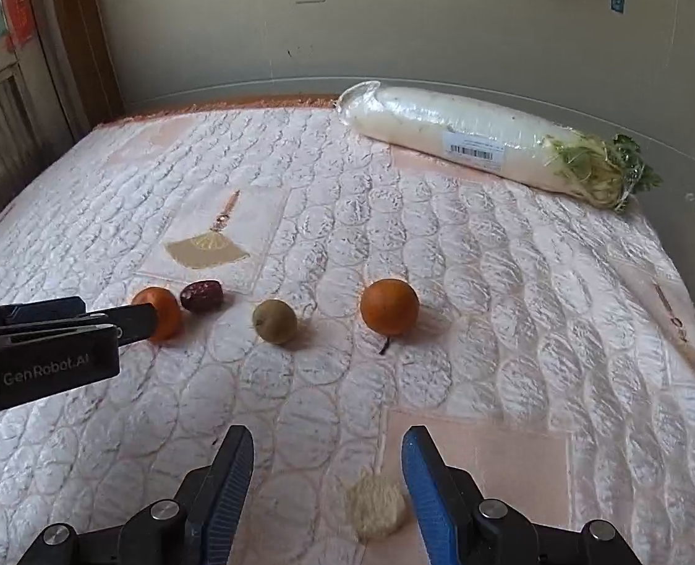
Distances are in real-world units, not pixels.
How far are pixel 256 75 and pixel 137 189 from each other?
0.446 meters

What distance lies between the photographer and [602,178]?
0.951ft

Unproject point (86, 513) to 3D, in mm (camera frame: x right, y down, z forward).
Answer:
(-135, 115, 135)

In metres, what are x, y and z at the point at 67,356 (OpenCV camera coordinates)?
(-0.093, 0.021, 0.100)

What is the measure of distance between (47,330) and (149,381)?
4.16 inches

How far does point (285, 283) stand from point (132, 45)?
0.774 m

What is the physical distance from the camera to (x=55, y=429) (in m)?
0.168

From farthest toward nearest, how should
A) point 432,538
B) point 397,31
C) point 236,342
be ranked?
1. point 397,31
2. point 236,342
3. point 432,538

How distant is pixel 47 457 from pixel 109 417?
51 millimetres

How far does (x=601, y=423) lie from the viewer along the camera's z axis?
17.0 cm

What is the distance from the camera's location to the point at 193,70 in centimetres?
66.8

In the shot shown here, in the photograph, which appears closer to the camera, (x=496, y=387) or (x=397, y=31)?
(x=496, y=387)

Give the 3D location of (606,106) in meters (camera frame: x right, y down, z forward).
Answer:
(0.521, -0.375, 0.579)

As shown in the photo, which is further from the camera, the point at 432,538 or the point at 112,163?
the point at 112,163

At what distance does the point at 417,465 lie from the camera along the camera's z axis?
0.097 metres

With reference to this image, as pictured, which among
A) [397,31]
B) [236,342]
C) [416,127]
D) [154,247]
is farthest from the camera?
[397,31]

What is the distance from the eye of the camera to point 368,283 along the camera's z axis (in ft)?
0.822

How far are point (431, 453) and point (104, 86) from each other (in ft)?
3.075

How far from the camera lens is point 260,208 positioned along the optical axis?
0.318 m

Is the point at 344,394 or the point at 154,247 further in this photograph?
the point at 154,247

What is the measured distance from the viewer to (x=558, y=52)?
54.0 centimetres

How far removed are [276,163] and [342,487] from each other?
1.039ft

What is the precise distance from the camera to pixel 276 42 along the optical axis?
623 millimetres
